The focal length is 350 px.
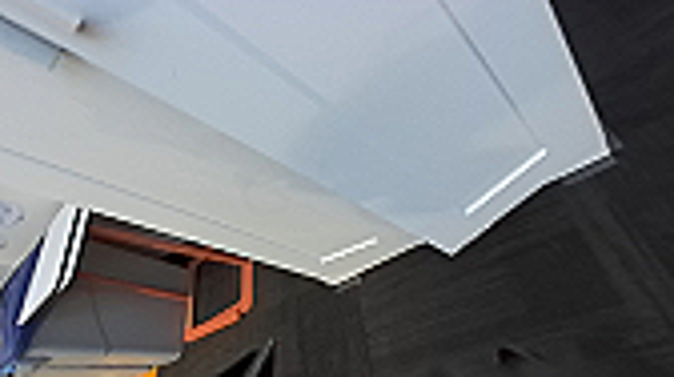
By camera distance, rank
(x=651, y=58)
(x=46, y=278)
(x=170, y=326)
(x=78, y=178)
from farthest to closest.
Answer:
1. (x=170, y=326)
2. (x=46, y=278)
3. (x=651, y=58)
4. (x=78, y=178)

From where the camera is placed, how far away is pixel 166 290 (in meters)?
1.609

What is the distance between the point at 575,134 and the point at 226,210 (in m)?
0.677

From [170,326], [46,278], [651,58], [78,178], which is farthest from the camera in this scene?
[170,326]

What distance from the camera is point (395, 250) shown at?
99.5cm

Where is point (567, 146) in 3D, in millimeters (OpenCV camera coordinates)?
(454, -86, 658)

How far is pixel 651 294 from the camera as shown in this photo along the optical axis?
0.626m

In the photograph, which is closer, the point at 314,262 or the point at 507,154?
the point at 507,154

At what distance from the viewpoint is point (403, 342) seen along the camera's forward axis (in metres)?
0.906

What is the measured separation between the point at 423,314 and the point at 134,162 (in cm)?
74.6

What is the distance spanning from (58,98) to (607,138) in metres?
1.009

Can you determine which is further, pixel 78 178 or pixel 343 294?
pixel 343 294

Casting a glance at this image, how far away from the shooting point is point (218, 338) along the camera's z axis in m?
1.444

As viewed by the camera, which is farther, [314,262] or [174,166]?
[314,262]

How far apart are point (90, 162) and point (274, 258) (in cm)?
49.4

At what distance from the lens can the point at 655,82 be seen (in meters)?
0.737

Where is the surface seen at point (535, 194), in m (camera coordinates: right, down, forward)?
(0.491, 0.007, 0.823)

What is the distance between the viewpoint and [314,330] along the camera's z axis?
1120 millimetres

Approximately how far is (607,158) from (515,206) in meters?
0.207

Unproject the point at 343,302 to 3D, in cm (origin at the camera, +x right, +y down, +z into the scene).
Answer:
(4.9, 34.5, 108.6)

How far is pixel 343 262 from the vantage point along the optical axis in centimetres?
100.4

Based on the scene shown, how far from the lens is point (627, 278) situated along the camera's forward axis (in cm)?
65.5

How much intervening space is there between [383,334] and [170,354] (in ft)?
3.504
